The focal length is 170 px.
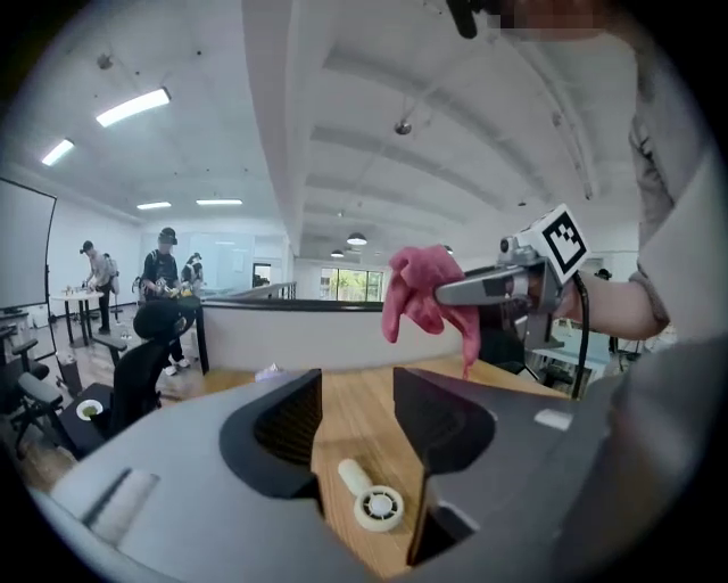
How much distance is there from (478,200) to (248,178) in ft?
21.488

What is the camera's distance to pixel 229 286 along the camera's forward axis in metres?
4.386

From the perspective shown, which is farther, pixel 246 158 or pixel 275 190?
pixel 246 158

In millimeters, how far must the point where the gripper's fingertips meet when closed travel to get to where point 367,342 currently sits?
619

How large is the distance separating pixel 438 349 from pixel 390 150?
3.850 metres

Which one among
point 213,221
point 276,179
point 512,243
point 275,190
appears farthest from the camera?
point 213,221

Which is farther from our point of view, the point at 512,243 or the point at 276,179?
the point at 276,179

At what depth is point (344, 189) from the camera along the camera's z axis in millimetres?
4440

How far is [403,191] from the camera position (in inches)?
174.76

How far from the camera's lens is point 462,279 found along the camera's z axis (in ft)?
0.586

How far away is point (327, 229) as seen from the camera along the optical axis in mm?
5956

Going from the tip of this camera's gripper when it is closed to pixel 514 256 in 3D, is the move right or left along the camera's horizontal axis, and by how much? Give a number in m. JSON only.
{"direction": "right", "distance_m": 0.175}

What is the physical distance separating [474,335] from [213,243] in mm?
6145

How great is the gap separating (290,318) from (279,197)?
6.924 ft

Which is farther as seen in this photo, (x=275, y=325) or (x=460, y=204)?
(x=460, y=204)

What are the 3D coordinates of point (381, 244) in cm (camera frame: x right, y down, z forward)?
(83.4, -169.2, 643.5)

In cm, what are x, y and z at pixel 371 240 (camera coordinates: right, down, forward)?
(43.2, -179.1, 632.2)

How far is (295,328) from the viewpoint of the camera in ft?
2.003

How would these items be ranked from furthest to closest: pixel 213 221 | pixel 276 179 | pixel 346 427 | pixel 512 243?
pixel 213 221 > pixel 276 179 > pixel 346 427 > pixel 512 243

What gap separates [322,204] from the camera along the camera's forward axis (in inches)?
206.98

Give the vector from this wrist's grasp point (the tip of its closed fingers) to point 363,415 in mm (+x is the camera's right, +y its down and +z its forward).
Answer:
(2, 296, 298)

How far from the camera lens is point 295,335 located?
0.611 meters

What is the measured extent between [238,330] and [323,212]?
5882 millimetres

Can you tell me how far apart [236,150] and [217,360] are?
168.58 inches

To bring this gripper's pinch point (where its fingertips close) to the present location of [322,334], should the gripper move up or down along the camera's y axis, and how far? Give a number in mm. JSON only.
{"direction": "down", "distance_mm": 125}

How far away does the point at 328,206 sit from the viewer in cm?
538.7

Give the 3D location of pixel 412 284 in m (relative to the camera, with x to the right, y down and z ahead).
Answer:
(0.060, -0.005, 0.190)
